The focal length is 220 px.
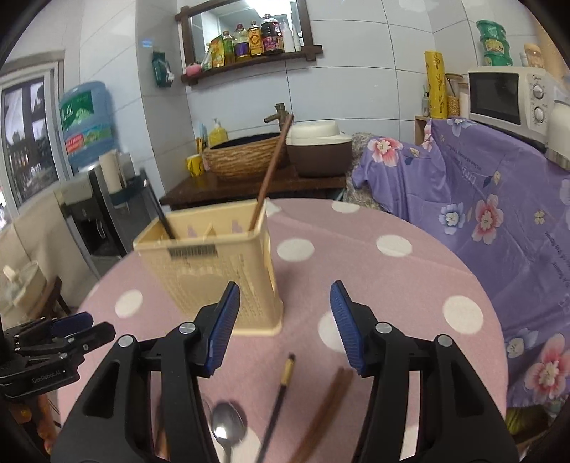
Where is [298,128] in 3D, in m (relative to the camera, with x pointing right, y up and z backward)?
(0.042, 0.332, -0.658)

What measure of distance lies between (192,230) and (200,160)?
946 mm

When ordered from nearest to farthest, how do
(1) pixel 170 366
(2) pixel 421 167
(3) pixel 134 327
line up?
(1) pixel 170 366, (3) pixel 134 327, (2) pixel 421 167

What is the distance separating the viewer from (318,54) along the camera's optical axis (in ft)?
2.75

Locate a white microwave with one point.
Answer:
[506, 96]

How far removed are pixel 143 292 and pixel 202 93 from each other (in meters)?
1.12

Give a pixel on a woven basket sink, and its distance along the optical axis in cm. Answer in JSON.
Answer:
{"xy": [246, 157], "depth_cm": 76.4}

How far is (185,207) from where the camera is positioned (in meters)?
0.89

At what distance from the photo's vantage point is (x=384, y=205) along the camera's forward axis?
681mm

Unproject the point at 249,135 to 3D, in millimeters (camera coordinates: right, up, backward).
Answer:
(-194, 518, -1115)

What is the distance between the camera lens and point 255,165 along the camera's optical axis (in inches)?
31.28

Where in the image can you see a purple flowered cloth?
(481, 185)

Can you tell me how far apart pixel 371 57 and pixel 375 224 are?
39.05 inches

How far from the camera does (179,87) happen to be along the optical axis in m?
0.93

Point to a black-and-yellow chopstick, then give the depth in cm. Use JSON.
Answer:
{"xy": [281, 392], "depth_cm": 18.6}

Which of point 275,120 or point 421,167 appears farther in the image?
point 275,120

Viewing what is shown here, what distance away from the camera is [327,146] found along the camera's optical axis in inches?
25.59

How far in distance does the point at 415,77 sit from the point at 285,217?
1.11m

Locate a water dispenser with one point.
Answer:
[86, 121]

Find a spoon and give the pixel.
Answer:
(228,424)

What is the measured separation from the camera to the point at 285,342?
0.804 ft

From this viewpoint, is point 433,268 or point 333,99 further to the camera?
point 333,99

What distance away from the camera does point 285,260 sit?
15.09 inches
